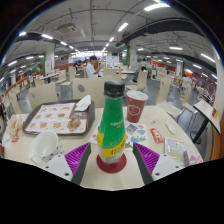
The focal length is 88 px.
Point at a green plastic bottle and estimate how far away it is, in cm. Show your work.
Pixel: (111, 118)
Opposite edges: (101, 122), (123, 122)
Apparent size = 123 − 101 = 22 px
True size ≈ 3.3 cm
Distance from the camera = focal length × true size / apparent size = 88 × 3.3 / 22 = 13.2 cm
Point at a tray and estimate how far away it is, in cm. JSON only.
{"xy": [55, 118], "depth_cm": 36.2}
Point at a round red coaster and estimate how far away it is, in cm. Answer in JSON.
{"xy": [111, 163], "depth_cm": 19.0}
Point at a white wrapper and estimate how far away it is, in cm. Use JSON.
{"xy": [176, 150], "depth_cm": 23.8}
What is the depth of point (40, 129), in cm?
28.6
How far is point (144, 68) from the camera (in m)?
4.790
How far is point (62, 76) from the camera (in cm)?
254.9
